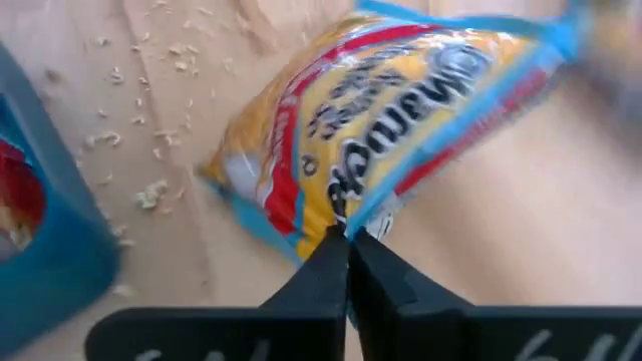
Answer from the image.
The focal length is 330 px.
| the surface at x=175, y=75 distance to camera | 210 mm. |
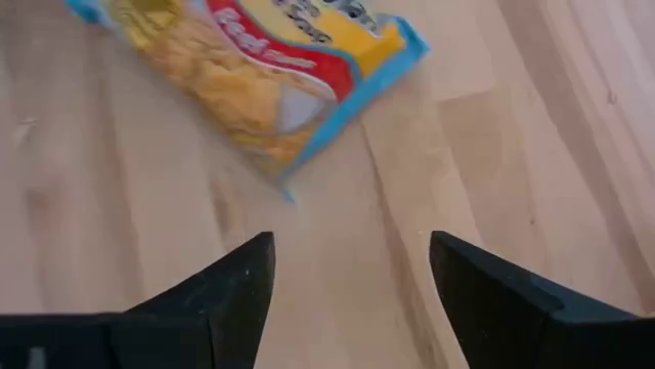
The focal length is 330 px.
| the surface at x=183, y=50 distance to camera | 180 mm. |
